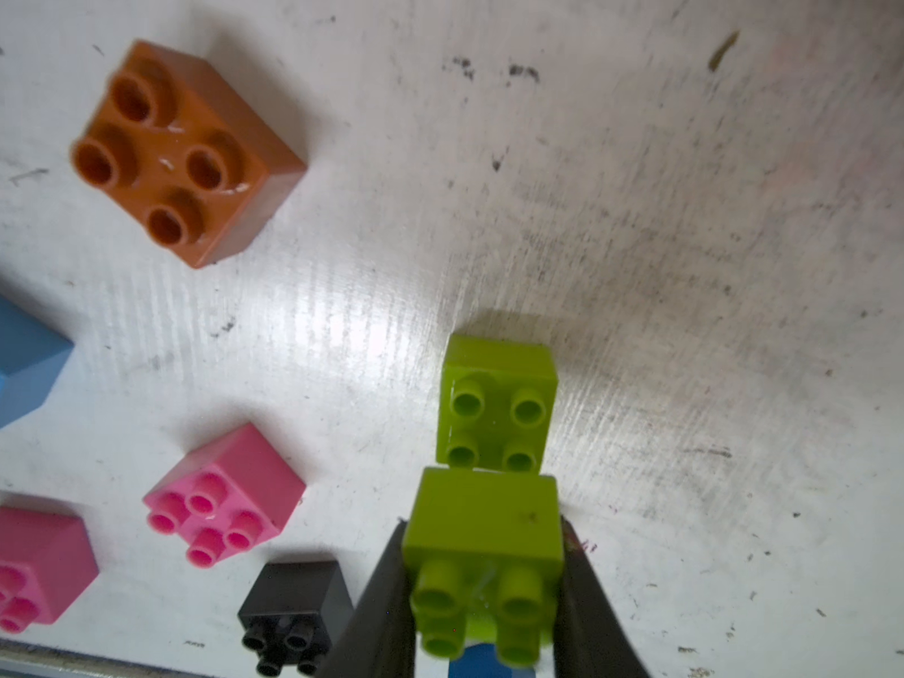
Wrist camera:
I'm trying to figure out if the lime green lego block at (483, 552) or the pink lego brick at (227, 495) is closer to the camera. Which? Reply in plain English.
Between the lime green lego block at (483, 552) and the pink lego brick at (227, 495), the one more in the foreground is the lime green lego block.

Before I do anything, I need to know how wide the lime green lego block at (483, 552) is. In cm, please. Reply in plain English.
To grasp the lime green lego block at (483, 552), the gripper must open about 3.2 cm.

Can you measure the pink lego brick at (227, 495) to the orange brick at (178, 151) in cm? Reply in plain English.
The distance of the pink lego brick at (227, 495) from the orange brick at (178, 151) is about 9.2 cm.

